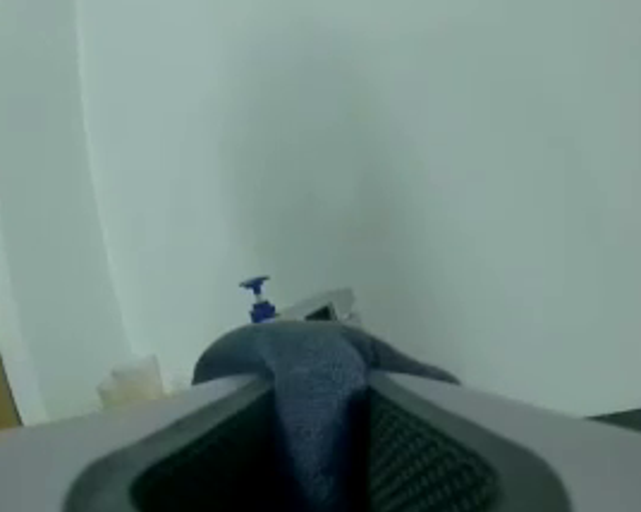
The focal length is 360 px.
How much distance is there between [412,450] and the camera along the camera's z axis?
3.22 inches

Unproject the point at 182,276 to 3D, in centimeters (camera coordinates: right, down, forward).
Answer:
(-23.1, 3.8, 58.9)

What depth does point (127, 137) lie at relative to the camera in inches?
24.08

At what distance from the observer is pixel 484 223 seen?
1.120ft

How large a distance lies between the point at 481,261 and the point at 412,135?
0.149m

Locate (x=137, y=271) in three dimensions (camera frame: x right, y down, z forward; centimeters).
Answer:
(-35.5, 3.7, 66.2)

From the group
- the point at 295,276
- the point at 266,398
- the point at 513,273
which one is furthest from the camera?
the point at 295,276

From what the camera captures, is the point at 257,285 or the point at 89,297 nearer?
the point at 257,285

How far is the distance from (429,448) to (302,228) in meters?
0.386

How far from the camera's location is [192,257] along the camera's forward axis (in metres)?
0.568

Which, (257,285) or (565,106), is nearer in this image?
(565,106)

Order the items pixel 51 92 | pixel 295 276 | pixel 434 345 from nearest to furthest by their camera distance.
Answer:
pixel 434 345 → pixel 295 276 → pixel 51 92

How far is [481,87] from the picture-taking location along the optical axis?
0.313 meters

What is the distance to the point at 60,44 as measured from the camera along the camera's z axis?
645 mm

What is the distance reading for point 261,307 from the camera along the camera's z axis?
1.391 ft

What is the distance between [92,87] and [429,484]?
2.931 ft

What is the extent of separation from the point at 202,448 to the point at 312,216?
0.378 meters

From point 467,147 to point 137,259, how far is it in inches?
23.89

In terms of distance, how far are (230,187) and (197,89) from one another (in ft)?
0.561

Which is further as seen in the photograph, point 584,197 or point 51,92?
point 51,92

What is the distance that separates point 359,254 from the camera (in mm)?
418

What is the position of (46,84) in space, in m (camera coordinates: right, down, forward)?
(-0.610, -0.358, 0.621)

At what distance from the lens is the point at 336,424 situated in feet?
0.321
